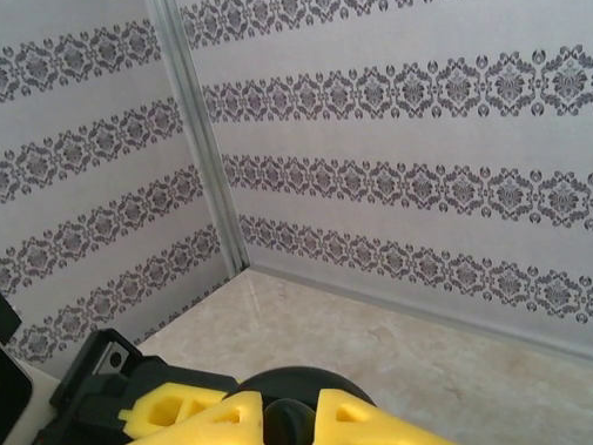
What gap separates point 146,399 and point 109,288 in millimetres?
740

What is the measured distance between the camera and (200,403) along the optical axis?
14.9cm

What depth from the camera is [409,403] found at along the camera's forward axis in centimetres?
57.1

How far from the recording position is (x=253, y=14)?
0.728 m

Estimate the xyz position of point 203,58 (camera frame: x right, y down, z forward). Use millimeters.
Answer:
(-168, -297, 844)

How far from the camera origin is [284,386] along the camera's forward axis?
12.5 centimetres

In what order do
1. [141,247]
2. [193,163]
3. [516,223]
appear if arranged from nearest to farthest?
[516,223] < [141,247] < [193,163]

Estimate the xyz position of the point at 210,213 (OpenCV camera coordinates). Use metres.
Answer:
(-0.181, -0.019, 0.976)

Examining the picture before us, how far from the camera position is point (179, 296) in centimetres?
94.3

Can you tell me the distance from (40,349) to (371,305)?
557 millimetres

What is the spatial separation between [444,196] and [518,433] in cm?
30.8

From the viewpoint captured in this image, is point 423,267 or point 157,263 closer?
point 423,267

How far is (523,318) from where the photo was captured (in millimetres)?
643

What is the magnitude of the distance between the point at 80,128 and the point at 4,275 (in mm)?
261

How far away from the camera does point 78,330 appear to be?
792 millimetres

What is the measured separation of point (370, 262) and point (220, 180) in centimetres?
36.3

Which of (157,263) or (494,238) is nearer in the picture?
(494,238)

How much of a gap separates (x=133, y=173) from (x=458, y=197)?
1.827 feet

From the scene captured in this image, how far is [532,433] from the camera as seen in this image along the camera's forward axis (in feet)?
1.638

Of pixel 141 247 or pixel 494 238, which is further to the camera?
pixel 141 247

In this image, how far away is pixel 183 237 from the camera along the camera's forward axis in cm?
93.5

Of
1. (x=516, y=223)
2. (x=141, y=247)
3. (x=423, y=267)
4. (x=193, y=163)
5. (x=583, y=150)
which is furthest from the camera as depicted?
(x=193, y=163)

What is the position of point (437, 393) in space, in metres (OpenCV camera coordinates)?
(0.178, 0.217, 0.576)
